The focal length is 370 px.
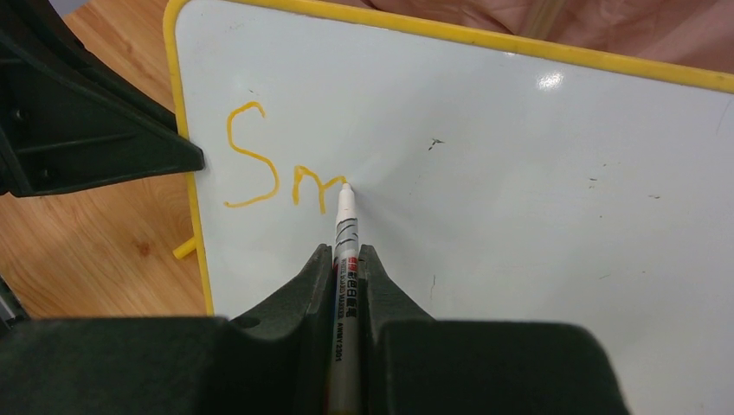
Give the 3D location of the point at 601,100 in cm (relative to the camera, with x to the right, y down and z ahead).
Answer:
(9.4, -4.2, 14.6)

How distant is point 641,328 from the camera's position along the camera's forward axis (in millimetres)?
197

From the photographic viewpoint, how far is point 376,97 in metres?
0.167

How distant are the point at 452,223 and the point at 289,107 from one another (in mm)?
100

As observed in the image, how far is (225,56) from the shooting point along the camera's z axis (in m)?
0.174

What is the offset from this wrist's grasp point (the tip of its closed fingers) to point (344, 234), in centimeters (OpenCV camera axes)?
(-0.1, -0.8, 0.1)

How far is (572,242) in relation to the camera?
0.181 meters

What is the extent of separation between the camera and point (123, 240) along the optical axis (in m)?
0.376

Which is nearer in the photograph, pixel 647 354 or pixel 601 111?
pixel 601 111

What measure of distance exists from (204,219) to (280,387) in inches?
7.77

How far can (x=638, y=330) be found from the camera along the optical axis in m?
0.198

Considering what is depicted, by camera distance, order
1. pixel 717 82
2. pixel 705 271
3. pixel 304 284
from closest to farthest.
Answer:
pixel 304 284 → pixel 717 82 → pixel 705 271

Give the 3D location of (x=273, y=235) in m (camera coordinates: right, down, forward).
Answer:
(-0.055, 0.018, 0.226)

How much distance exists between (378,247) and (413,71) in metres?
0.098

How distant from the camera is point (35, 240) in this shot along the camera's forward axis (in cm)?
37.8

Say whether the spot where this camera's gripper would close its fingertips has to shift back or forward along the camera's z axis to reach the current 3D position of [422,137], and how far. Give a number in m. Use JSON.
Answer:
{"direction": "forward", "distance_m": 0.023}

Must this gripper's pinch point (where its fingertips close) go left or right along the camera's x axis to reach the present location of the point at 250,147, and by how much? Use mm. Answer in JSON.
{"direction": "left", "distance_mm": 54}

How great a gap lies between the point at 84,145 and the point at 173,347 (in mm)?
196

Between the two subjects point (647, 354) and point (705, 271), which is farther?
point (647, 354)

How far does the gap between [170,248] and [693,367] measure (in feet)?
1.360

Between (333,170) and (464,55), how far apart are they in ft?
0.271

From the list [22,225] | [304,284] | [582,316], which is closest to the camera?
[304,284]

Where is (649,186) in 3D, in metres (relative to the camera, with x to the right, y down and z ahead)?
(0.123, -0.008, 0.158)

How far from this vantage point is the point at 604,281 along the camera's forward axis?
0.614 feet

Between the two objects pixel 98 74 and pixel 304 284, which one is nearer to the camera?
pixel 304 284

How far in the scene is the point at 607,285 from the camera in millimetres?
188

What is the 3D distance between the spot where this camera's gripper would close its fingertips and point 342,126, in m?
0.064
